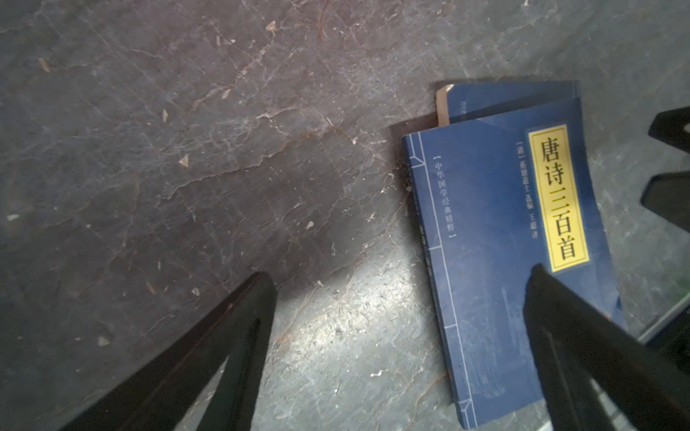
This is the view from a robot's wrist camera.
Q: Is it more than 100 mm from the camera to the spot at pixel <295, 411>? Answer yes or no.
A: Yes
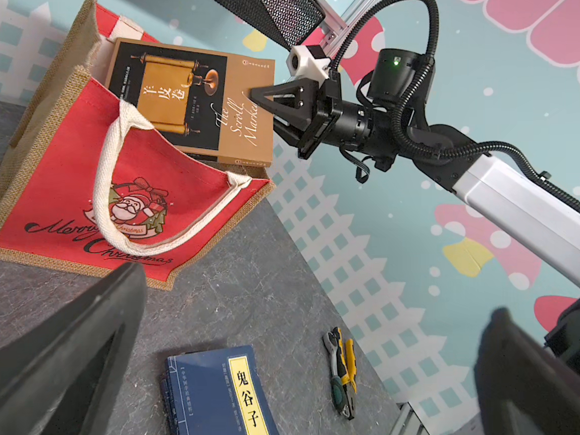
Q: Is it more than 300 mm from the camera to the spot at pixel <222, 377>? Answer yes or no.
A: Yes
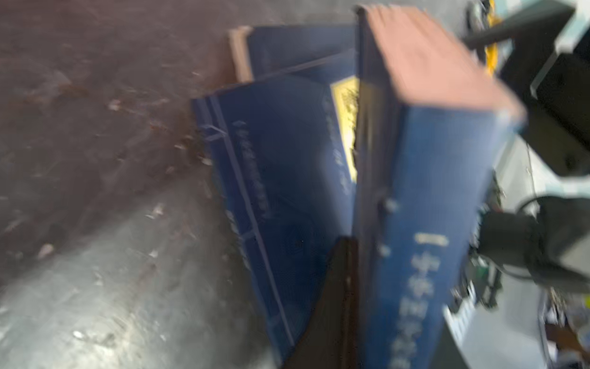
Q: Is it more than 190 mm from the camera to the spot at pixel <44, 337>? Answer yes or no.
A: No
